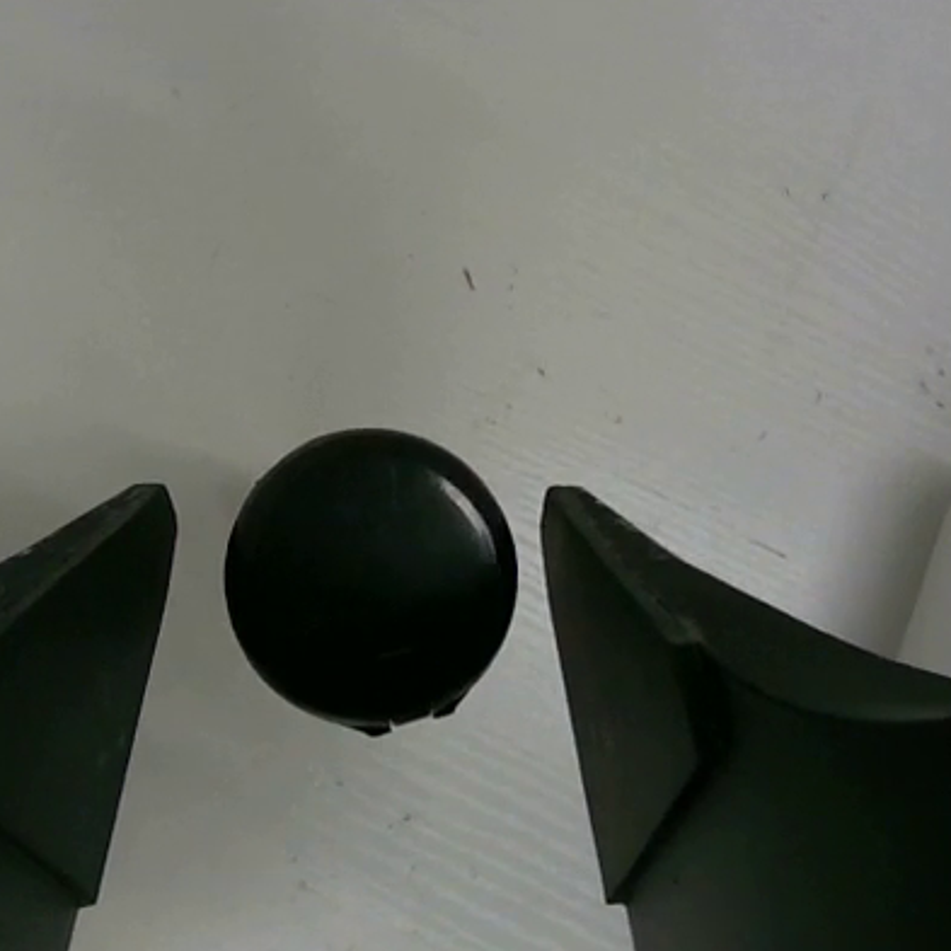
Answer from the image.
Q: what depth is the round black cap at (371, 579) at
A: 12.8 centimeters.
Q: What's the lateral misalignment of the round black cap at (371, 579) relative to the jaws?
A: Right 0.3 centimeters.
